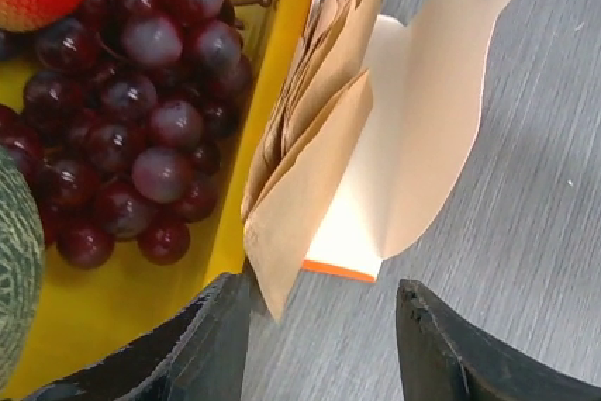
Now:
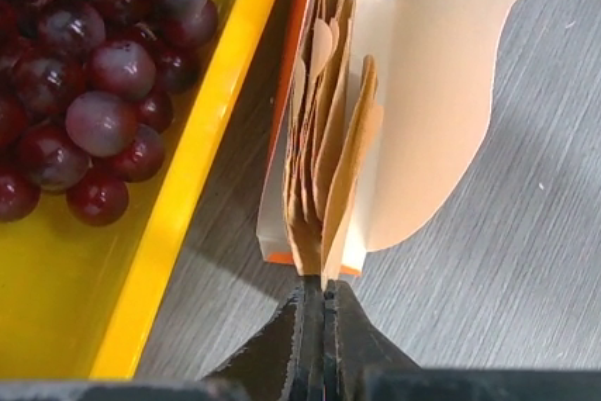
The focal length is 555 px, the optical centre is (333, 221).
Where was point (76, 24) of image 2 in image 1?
[132, 92]
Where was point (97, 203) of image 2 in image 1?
[164, 244]
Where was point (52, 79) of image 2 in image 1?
[118, 141]
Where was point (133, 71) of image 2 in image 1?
[183, 125]
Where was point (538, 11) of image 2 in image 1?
[546, 19]
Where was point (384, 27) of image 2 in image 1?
[401, 54]
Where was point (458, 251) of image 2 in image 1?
[496, 253]
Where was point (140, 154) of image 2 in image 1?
[195, 196]
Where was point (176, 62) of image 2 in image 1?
[218, 112]
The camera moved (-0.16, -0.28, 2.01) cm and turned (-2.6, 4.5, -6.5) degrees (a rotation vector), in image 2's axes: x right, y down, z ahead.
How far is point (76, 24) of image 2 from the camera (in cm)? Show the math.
In image 1: (132, 92)
Lens distortion: small
With the camera's turn undone = (132, 92) rotated by (2.6, -4.5, 6.5) degrees = (97, 35)
Disparity in x = 97 - 76 = 21 px
Pixels from centre = 97 - 333 = -236 px
Depth = (focal length · move right - pixels from centre · move ahead) / disparity = (555 · (-0.16) - (-236) · 2.01) / 21 = (-88.8 - (-474.36)) / 21 = 385.56 / 21 = 18.4 cm
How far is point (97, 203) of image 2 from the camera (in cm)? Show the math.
In image 1: (164, 244)
Lens distortion: small
With the camera's turn undone = (164, 244) rotated by (2.6, -4.5, 6.5) degrees = (115, 197)
Disparity in x = 115 - 97 = 18 px
Pixels from centre = 115 - 333 = -218 px
Depth = (focal length · move right - pixels from centre · move ahead) / disparity = (555 · (-0.16) - (-218) · 2.01) / 18 = (-88.8 - (-438.18)) / 18 = 349.38 / 18 = 19.4 cm
